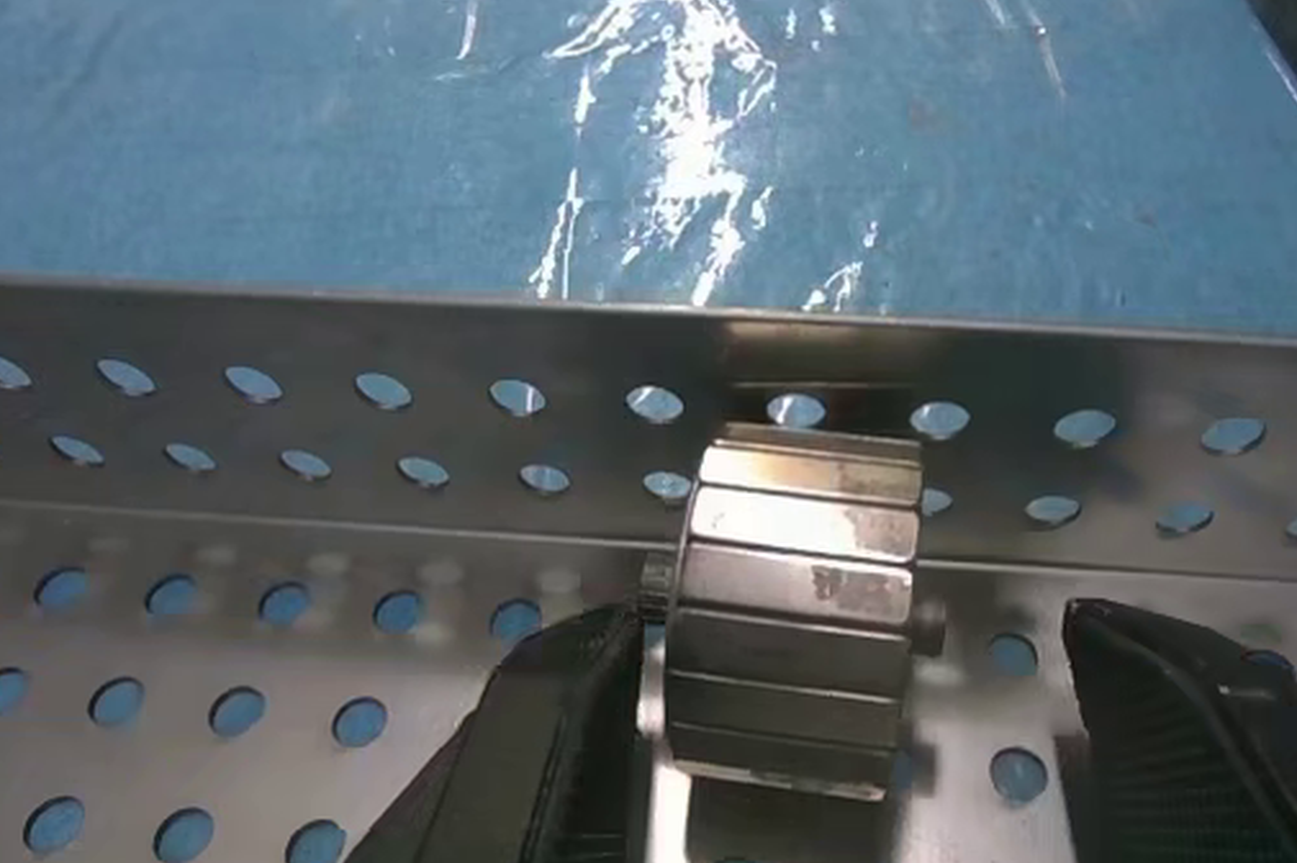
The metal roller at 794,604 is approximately 1.2 inches in width.
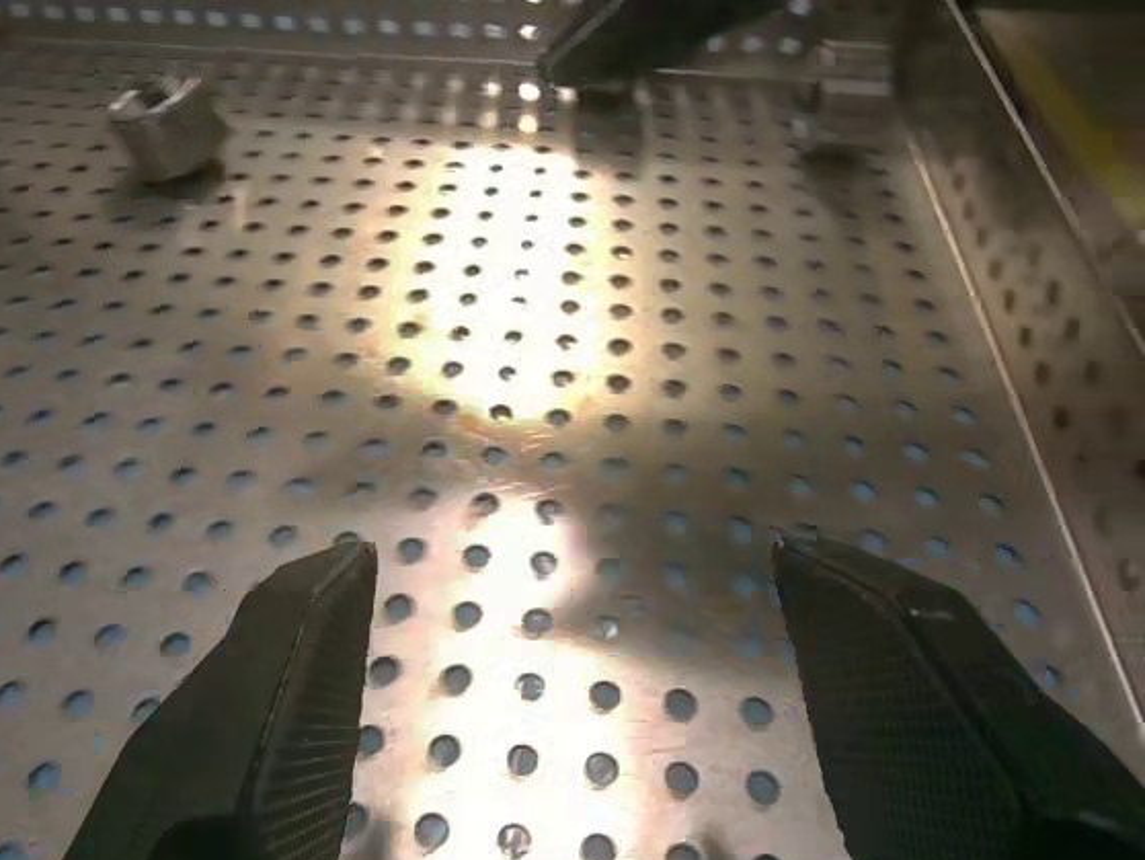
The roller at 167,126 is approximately 1.3 inches in width.
